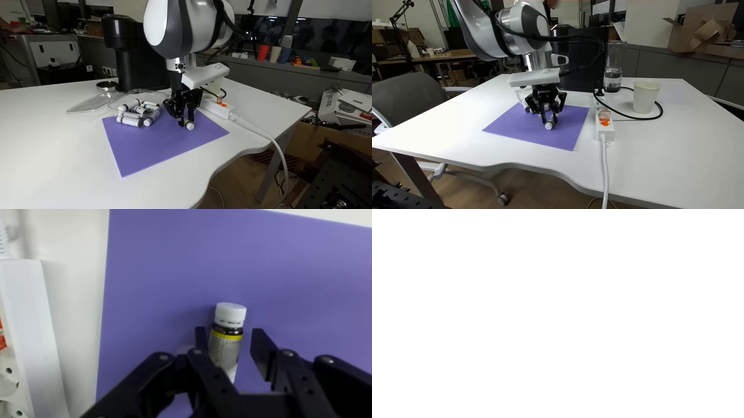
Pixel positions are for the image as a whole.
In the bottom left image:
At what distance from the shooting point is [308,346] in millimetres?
178

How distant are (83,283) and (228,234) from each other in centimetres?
12.1

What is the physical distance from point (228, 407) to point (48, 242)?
0.184m

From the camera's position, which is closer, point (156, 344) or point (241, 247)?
point (241, 247)

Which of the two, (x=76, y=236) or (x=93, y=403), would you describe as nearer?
(x=76, y=236)

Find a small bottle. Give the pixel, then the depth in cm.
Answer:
(225, 349), 16.4 cm

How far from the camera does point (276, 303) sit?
0.173 metres

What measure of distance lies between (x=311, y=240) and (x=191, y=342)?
0.116 m

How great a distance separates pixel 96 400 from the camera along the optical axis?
215mm

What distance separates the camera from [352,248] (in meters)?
0.158

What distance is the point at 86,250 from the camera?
0.181 meters

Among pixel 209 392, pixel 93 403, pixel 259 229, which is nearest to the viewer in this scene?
pixel 209 392

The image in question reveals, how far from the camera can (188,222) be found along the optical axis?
0.166 meters

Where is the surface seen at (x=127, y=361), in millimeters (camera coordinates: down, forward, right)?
(43, 201, -51)

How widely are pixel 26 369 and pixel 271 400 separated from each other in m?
0.178

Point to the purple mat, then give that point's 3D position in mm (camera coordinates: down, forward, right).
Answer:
(162, 272), at (-32, 177, -18)

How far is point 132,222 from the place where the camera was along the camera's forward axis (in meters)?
0.171

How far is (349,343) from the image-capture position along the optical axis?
0.571ft

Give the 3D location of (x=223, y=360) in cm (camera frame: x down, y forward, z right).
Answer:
(3.5, 16.6, 2.8)
